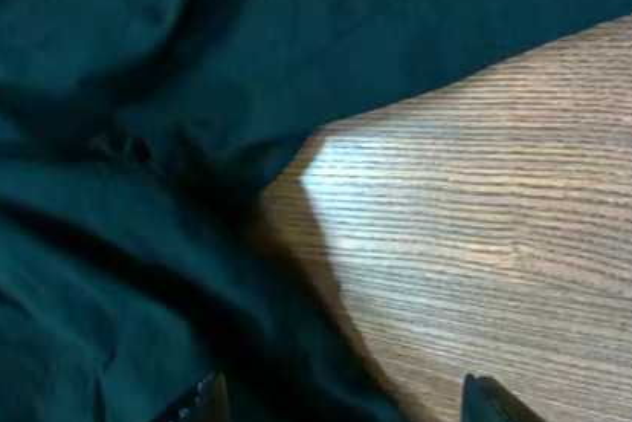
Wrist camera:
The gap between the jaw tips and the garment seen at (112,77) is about 0.20 metres.
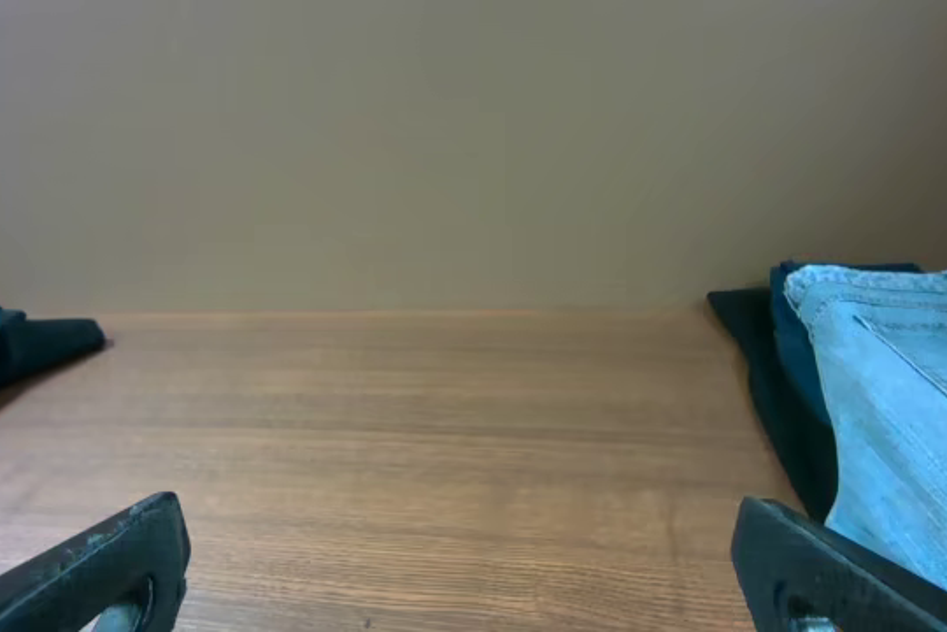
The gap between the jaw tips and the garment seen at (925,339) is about 0.42 metres.
